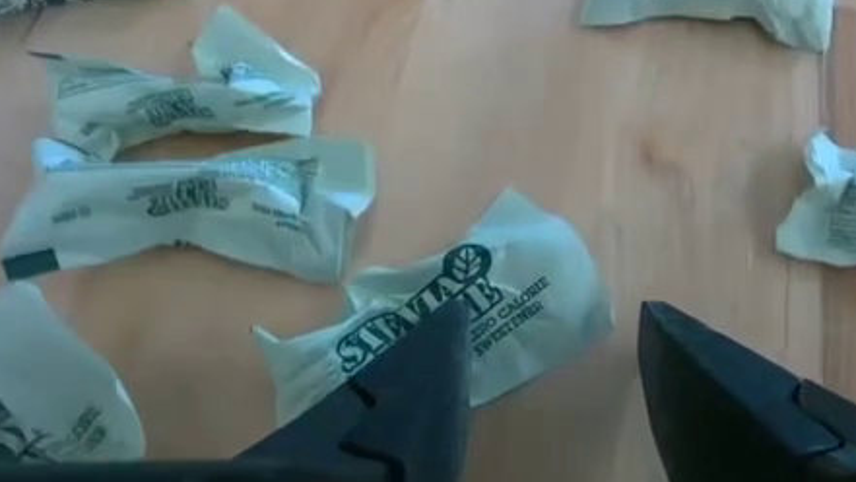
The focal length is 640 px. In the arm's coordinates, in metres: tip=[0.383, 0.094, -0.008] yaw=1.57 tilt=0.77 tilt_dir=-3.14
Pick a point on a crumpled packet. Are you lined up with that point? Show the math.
Crumpled packet: pixel (511, 278)
Going straight down, the gripper lands at: (569, 336)
Gap right in the picture ~ -0.010 m
Gap up in the picture ~ 0.009 m
Picture right, in the arm's axes = (cos(yaw), sin(yaw)) = (cos(1.57), sin(1.57)) = (0.001, 1.000)
Picture up, in the arm's axes = (-sin(yaw), cos(yaw)) = (-1.000, 0.001)
Move = gap right * picture right + gap up * picture up = -0.010 * (0.001, 1.000) + 0.009 * (-1.000, 0.001) = (-0.009, -0.010) m
Goal = tip + move = (0.383, 0.094) + (-0.009, -0.010) = (0.374, 0.084) m
Distance to move = sqrt((-0.009)**2 + (-0.010)**2) = 0.013 m
Lined up (within 0.02 m)? 0.013 < 0.02, so yes
